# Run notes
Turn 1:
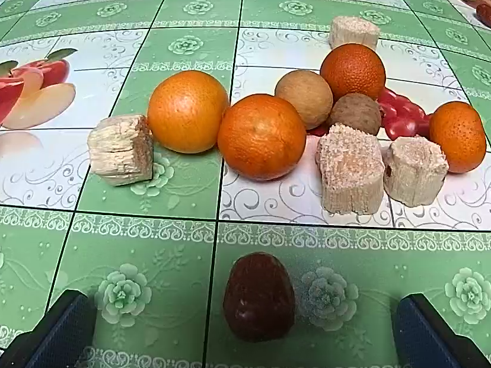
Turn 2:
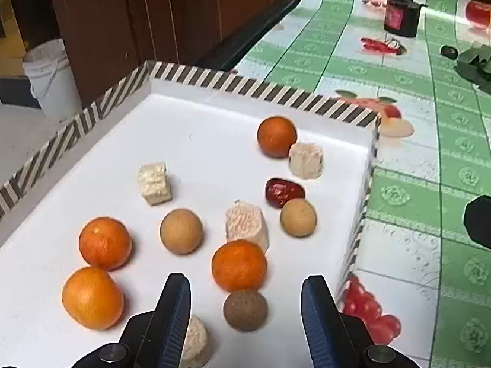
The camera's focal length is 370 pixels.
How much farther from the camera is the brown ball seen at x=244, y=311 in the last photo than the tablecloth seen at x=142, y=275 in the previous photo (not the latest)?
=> 59mm
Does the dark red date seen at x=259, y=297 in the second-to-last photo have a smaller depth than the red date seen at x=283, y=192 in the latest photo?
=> yes
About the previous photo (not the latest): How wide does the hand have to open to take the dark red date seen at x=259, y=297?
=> 22mm
